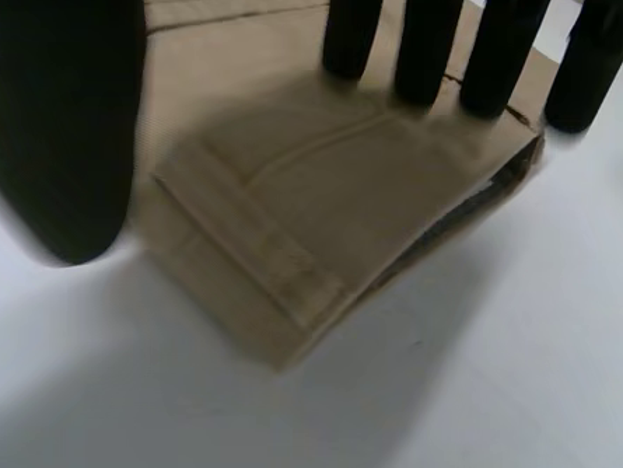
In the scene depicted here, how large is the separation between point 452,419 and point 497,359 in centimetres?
3.1

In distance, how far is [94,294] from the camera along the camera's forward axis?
14.0cm

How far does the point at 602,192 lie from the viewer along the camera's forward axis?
278 mm

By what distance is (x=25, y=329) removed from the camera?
0.128 meters

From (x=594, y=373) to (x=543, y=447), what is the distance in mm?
44

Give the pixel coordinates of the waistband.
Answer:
(317, 201)

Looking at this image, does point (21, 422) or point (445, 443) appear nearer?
point (21, 422)

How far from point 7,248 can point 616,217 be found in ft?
0.850

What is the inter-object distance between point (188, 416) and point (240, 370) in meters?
0.017

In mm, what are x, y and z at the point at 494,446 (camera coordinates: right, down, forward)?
(51, 59, 151)

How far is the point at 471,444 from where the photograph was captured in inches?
5.85

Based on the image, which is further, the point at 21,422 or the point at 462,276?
the point at 462,276

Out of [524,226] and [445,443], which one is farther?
[524,226]

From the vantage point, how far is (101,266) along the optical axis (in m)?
0.145

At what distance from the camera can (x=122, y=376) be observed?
0.422ft

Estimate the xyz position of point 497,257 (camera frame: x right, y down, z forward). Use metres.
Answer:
(0.072, 0.009, 0.208)

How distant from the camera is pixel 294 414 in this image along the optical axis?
137 millimetres

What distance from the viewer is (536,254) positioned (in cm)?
21.9
